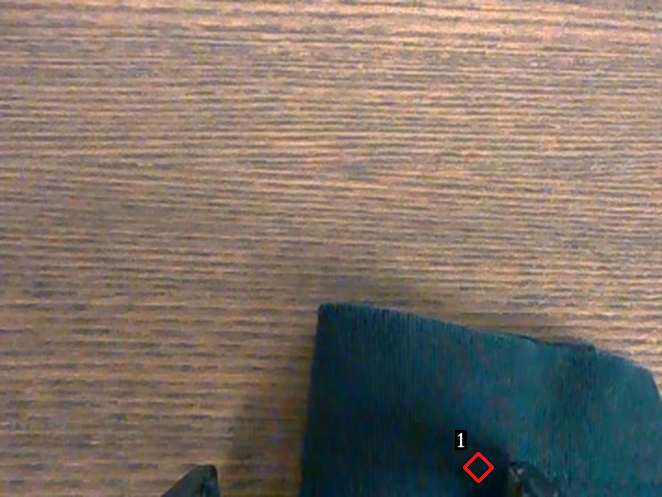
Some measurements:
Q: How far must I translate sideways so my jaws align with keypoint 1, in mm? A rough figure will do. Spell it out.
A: Right nineteen millimetres.
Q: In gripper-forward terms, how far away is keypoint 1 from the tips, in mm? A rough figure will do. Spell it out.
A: Six millimetres.
